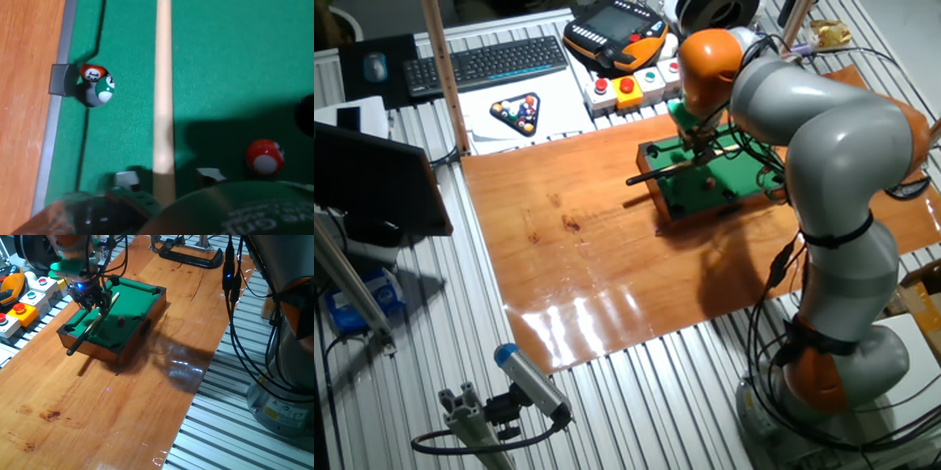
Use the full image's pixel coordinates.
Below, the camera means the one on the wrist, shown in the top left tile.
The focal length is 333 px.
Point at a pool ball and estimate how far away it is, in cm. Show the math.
Location: (264, 156)
Edges: (264, 139), (264, 174)
Size in the image = 174 - 139 = 35 px
Actual size ≈ 2.4 cm
Distance from the camera = focal length * actual size / size in the image = 333 * 2.4 / 35 = 22.8 cm
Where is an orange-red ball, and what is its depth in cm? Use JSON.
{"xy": [91, 71], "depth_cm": 28.7}
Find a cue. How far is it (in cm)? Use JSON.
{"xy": [163, 81], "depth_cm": 25.6}
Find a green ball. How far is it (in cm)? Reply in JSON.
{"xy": [103, 87], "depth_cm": 28.6}
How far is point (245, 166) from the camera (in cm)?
24.9
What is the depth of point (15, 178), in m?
0.311
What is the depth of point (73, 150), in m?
0.242
